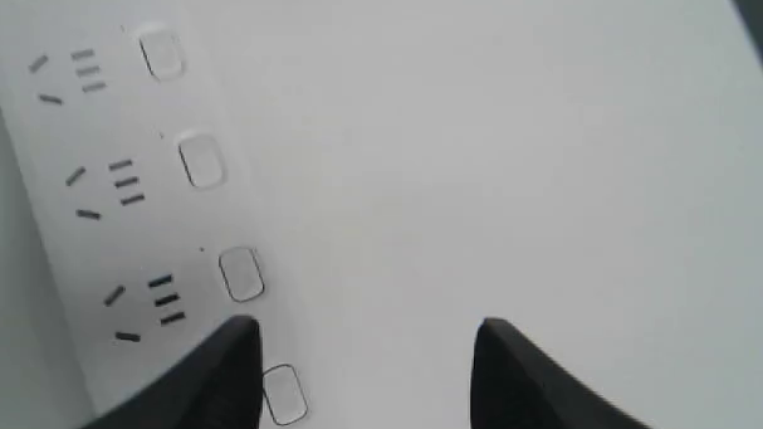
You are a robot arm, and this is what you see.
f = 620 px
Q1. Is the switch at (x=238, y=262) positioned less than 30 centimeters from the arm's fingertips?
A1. yes

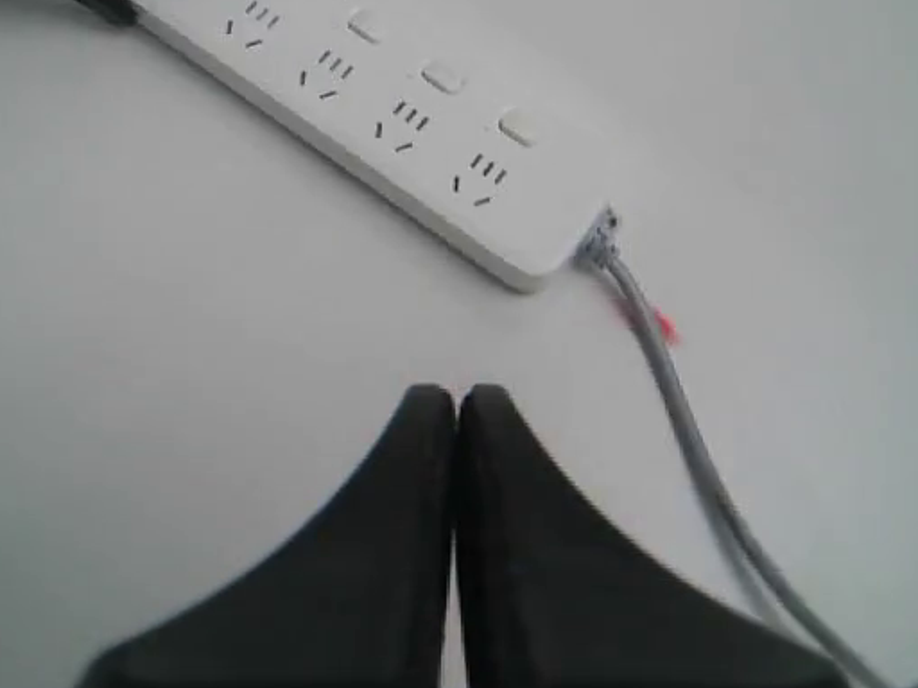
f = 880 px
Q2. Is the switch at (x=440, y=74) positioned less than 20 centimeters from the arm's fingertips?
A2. no

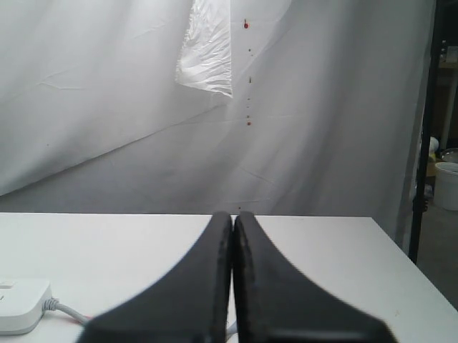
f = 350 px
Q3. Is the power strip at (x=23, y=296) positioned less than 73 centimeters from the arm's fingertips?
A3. yes

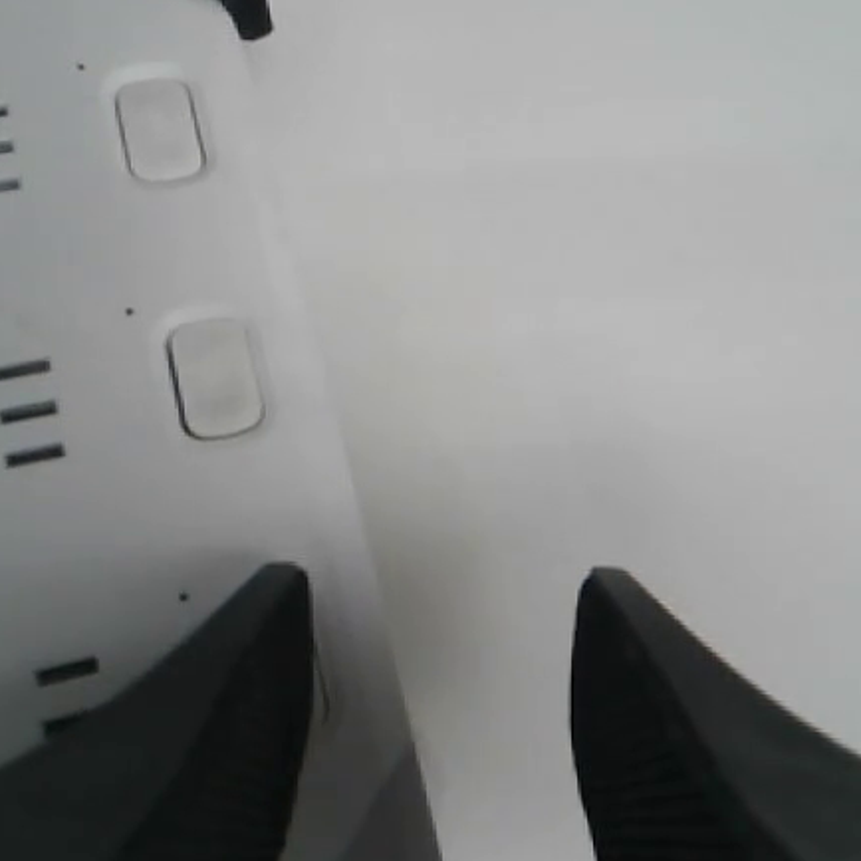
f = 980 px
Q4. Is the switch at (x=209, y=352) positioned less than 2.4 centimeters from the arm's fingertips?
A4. no

